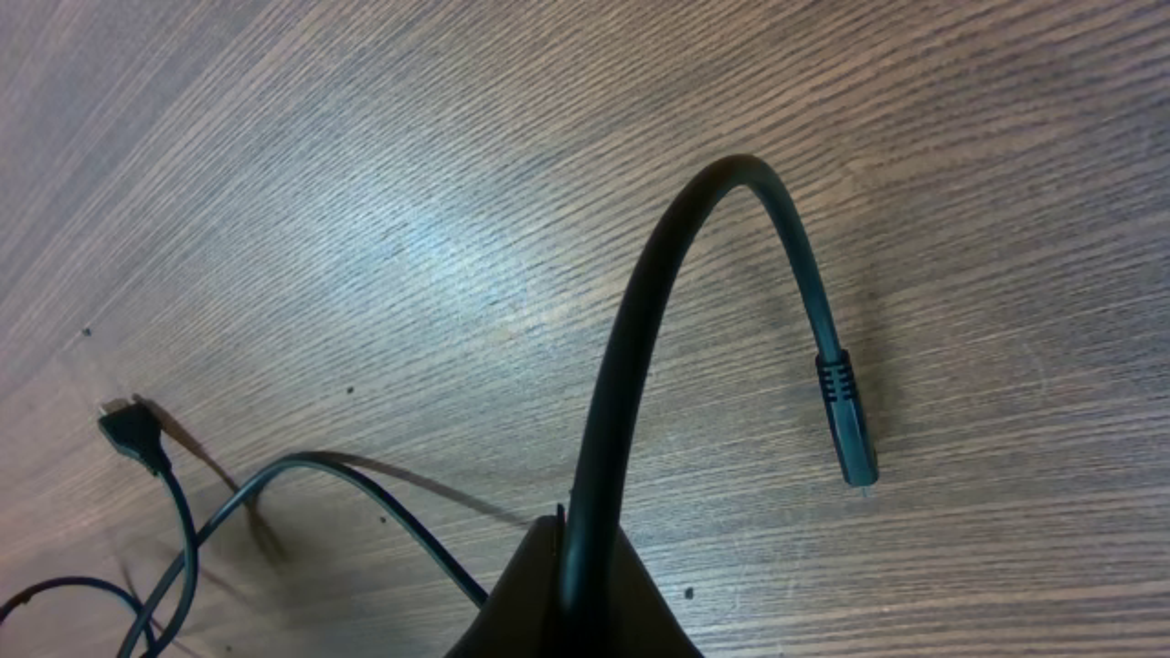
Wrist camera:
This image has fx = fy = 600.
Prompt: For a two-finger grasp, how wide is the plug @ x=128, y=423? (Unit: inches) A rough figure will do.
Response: 1 in

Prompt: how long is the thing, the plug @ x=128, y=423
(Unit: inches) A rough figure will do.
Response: 2 in

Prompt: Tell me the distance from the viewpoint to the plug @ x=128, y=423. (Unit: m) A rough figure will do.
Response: 0.31 m

